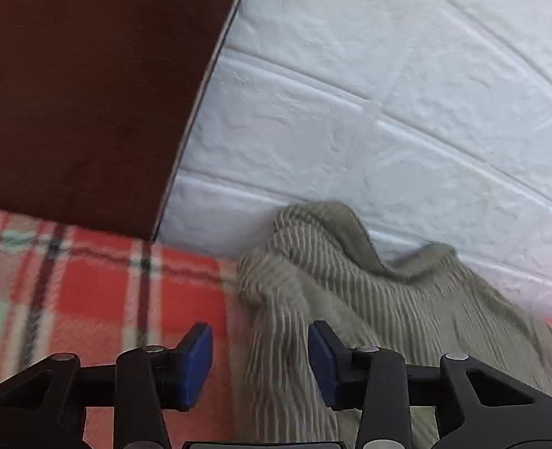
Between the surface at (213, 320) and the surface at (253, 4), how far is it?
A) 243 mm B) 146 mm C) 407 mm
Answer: B)
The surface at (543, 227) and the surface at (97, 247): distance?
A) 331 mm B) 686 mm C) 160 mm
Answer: A)
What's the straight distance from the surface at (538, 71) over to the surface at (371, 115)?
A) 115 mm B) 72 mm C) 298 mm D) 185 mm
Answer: A)
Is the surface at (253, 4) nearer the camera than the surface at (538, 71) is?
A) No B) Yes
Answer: B)
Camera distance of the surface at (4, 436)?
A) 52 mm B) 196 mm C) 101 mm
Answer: A)
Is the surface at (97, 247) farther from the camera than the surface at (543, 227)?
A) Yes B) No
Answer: B)
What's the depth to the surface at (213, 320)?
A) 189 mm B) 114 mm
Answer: A)
